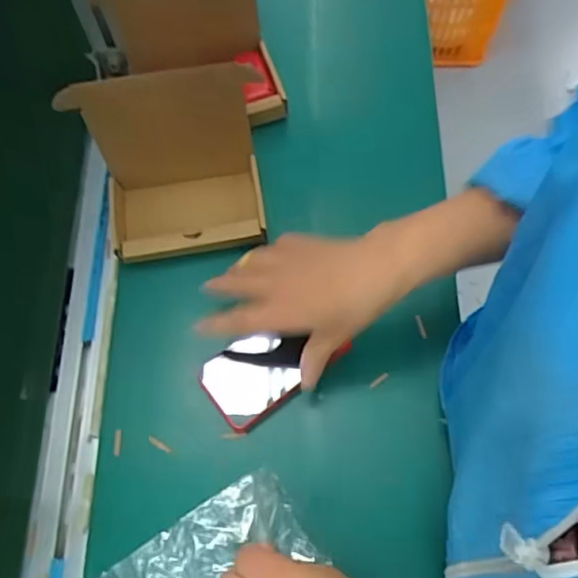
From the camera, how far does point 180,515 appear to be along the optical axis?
1.479 feet

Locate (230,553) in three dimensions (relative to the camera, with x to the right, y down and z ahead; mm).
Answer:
(-44, 198, 440)

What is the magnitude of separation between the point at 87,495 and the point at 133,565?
67 mm

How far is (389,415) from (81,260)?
0.309 m

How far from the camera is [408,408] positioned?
1.598 ft

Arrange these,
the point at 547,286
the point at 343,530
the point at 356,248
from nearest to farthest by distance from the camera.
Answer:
the point at 547,286
the point at 356,248
the point at 343,530

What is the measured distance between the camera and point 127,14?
21.71 inches

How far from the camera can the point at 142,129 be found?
1.656ft

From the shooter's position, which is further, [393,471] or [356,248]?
[393,471]

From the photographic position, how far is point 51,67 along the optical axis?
708 millimetres

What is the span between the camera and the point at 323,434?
47.9cm

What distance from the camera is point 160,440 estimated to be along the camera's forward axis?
478 mm

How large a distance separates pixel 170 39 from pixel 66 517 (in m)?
0.449

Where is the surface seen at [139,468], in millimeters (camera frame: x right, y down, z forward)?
(-119, 143, 469)

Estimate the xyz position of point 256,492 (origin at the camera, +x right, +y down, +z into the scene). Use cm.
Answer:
(-2.5, 15.6, 45.0)

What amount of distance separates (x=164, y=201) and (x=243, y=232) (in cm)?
10.2

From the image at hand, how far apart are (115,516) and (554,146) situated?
0.404 metres

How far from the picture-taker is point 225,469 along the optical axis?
466mm

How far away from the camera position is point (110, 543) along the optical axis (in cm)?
44.4

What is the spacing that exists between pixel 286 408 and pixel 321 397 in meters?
0.031

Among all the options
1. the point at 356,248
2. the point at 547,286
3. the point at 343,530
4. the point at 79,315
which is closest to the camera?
the point at 547,286

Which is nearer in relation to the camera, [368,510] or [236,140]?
[368,510]

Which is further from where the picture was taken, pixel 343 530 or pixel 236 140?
pixel 236 140
